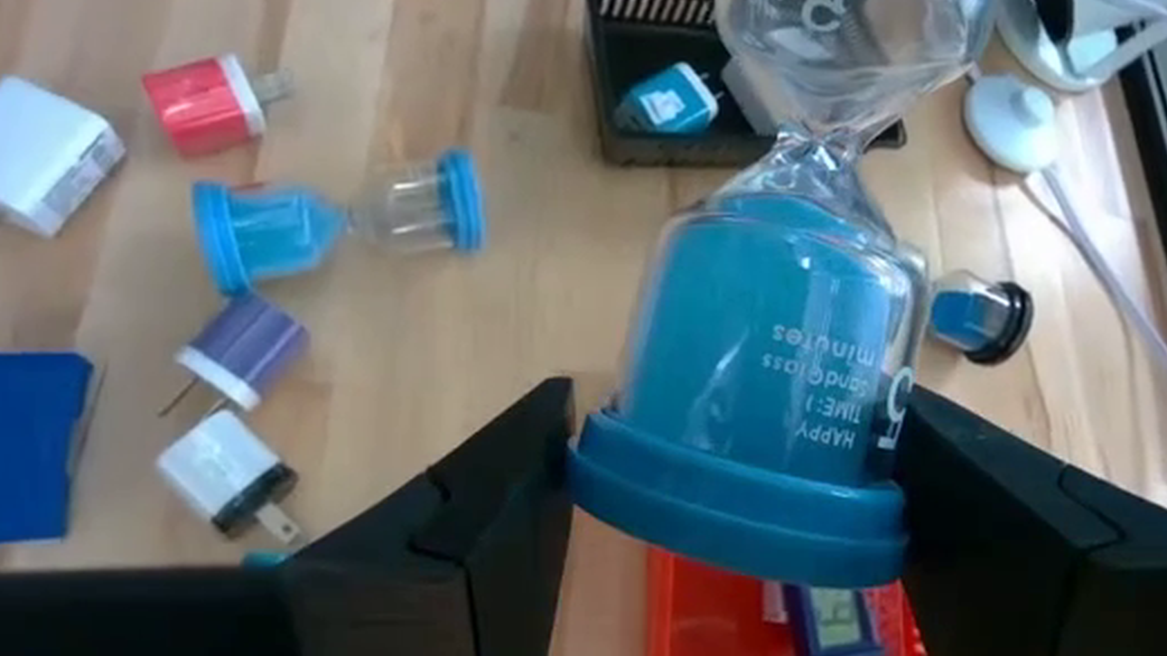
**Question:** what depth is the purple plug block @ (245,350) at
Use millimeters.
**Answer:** ~257 mm

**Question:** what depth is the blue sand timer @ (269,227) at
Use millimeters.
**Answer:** ~270 mm

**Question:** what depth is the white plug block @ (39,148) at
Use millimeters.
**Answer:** ~258 mm

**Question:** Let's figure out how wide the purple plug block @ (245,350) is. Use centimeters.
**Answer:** ~3.0 cm

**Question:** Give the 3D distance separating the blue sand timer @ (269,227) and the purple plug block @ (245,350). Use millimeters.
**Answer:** ~47 mm

